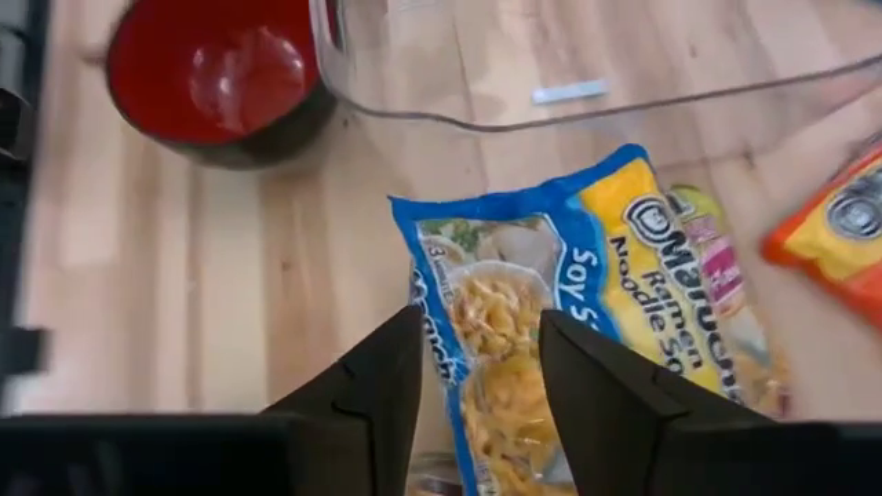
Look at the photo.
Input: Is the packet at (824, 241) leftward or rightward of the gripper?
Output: right
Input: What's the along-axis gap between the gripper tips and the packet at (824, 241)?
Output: That'd be 10.7 centimetres.
